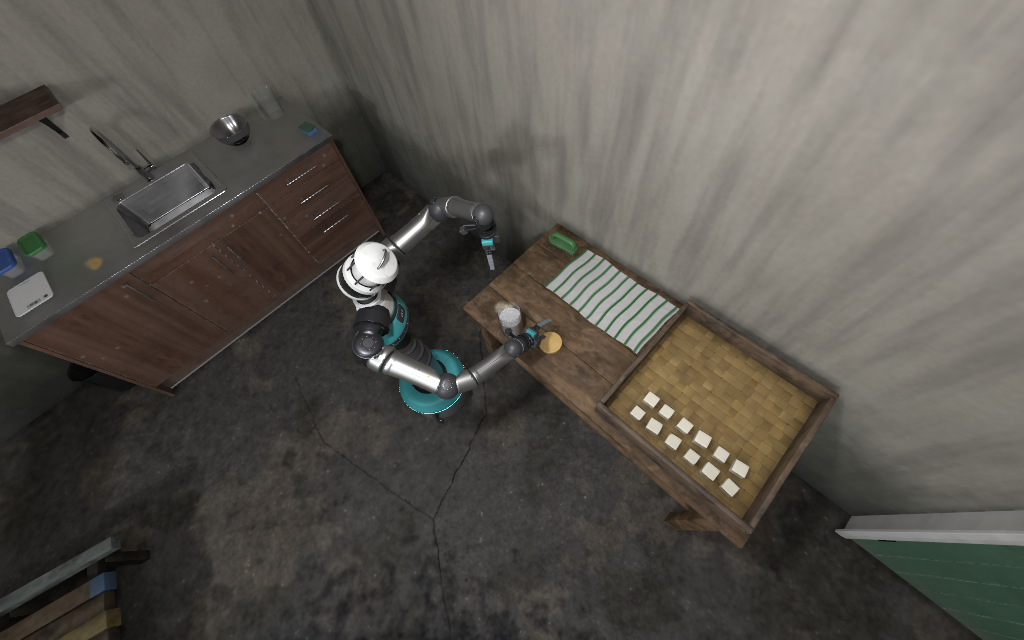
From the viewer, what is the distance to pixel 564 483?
2143 mm

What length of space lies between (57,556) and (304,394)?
1513 millimetres

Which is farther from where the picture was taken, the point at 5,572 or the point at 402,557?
the point at 5,572

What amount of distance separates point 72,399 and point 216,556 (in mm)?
1650

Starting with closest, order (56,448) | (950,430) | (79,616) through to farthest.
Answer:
(950,430) < (79,616) < (56,448)

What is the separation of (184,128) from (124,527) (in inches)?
91.34

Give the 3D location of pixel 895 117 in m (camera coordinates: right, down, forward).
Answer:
(0.815, -0.430, 0.830)

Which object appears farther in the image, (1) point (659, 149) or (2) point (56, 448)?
(2) point (56, 448)

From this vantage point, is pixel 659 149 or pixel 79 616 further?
pixel 79 616

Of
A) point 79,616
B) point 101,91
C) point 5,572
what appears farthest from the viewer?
point 5,572

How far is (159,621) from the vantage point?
2.003 metres

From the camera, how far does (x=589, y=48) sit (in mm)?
1231

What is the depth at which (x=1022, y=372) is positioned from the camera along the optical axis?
0.986m

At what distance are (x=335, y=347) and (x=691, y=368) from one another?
2210 mm

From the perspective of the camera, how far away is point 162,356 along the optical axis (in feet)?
7.804

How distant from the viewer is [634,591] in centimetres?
189.2

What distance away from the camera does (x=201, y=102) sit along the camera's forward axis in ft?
7.405

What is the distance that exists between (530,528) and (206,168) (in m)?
2.699

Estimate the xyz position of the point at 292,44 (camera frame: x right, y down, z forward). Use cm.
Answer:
(-135.2, -169.7, 240.7)

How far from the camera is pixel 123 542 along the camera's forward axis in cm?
219.6

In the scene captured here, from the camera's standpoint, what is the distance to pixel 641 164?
1397 mm

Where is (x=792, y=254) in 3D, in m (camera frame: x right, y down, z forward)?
(0.873, -0.204, 1.216)

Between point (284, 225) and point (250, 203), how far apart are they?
0.245 m
